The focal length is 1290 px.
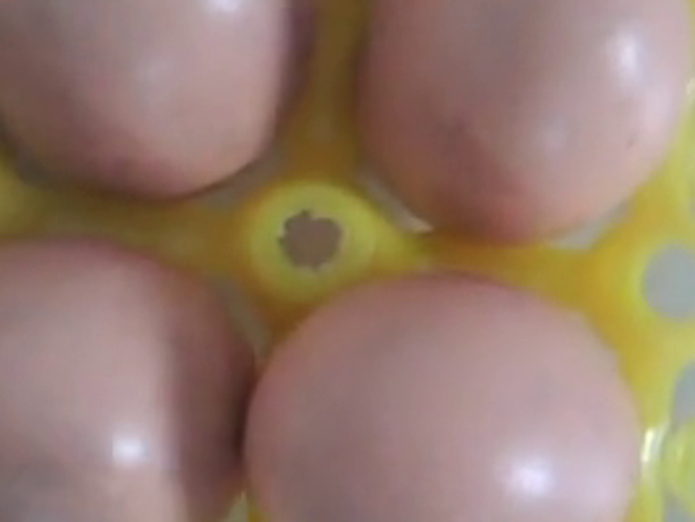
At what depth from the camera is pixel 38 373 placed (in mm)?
139

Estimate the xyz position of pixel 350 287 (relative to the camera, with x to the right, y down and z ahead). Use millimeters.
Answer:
(0, 3, 157)

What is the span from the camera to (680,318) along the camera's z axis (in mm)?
179

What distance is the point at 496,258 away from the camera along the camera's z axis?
16.4 centimetres

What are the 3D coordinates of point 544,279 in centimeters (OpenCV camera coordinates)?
(2.5, 0.2, 16.6)

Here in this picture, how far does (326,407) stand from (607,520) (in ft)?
0.12

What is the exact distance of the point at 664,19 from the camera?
15.2 cm

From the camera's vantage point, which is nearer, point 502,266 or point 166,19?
point 166,19

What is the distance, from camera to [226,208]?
0.540 ft

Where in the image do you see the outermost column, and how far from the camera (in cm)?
[447, 431], 14.0 cm

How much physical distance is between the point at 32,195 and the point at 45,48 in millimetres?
27

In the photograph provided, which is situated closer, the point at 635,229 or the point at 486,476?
the point at 486,476

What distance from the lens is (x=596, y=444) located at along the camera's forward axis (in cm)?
14.6

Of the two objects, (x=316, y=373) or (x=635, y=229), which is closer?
(x=316, y=373)

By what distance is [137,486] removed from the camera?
141mm

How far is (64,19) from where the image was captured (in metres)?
0.14

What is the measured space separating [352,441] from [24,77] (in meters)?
0.05
